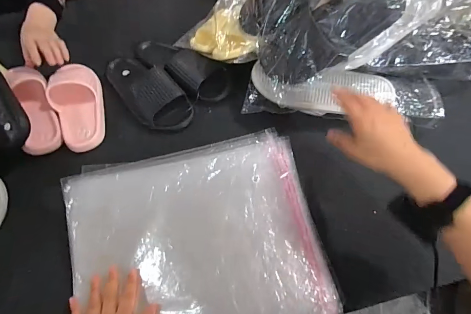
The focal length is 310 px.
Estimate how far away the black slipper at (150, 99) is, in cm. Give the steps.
Edge pixels: (116, 58), (182, 129)
Physical span across the line of sight ≈ 21.5 cm
Apparent span = √((182 - 116)² + (129 - 58)²) = 97 px
Distance = focal length × physical span / apparent span = 310 × 21.5 / 97 = 68.7 cm
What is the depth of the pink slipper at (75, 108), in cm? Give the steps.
Edge pixels: (63, 65), (96, 148)
Physical span across the line of sight ≈ 19.7 cm
Apparent span = √((96 - 63)² + (148 - 65)²) = 89 px
Distance = focal length × physical span / apparent span = 310 × 19.7 / 89 = 68.6 cm
